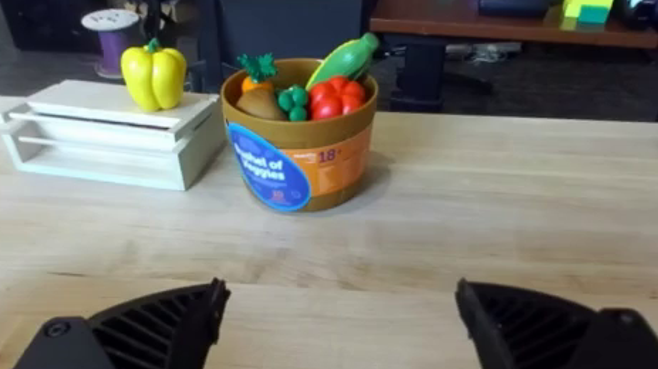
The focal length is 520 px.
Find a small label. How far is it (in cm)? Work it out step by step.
Position in the image: (276, 178)
Endpoints: (227, 131), (302, 206)
Size in the image = √((302 - 227)² + (206 - 131)²) = 106 px
Physical size ≈ 8.9 cm
Depth = focal length × physical size / size in the image = 520 × 8.9 / 106 = 43.7 cm
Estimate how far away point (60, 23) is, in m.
3.007
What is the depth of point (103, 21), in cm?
247.6
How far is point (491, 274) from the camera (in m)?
0.412
